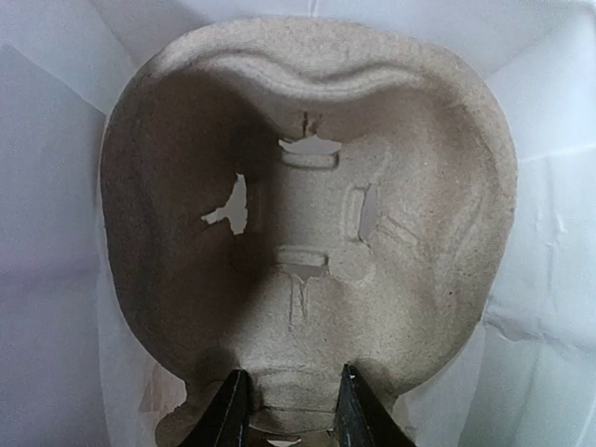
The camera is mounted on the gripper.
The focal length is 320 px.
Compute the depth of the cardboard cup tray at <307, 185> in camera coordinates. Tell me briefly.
Approximately 11.1 centimeters.
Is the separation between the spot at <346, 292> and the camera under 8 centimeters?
no
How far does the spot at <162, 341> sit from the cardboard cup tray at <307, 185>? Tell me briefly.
Approximately 6.9 centimeters.
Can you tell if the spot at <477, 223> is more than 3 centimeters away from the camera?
yes
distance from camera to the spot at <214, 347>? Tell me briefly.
About 9.1 centimeters.
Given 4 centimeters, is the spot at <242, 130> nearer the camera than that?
no
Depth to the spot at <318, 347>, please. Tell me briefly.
About 9.2 centimeters from the camera.
